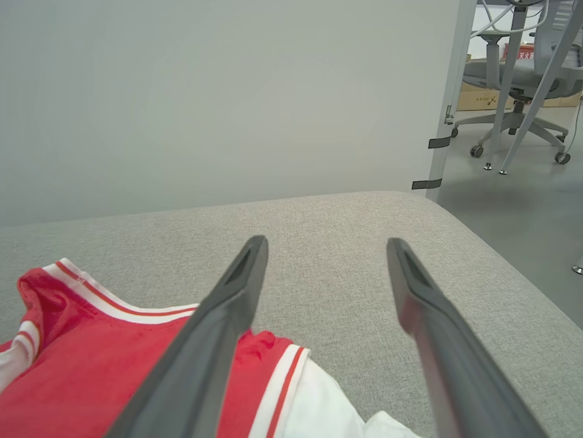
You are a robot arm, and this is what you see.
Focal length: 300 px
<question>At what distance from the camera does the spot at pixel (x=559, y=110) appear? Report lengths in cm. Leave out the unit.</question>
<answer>228.7</answer>
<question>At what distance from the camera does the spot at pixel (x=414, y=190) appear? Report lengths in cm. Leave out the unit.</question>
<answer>65.5</answer>
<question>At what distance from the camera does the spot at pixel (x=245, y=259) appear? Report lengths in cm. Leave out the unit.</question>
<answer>9.6</answer>
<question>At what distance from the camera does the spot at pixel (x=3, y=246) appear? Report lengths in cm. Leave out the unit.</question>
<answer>38.3</answer>
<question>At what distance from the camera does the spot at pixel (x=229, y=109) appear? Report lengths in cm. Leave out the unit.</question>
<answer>56.2</answer>
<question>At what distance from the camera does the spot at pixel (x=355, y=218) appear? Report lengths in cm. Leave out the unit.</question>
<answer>39.8</answer>
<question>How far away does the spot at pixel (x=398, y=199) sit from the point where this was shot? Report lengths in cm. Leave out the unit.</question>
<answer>45.3</answer>
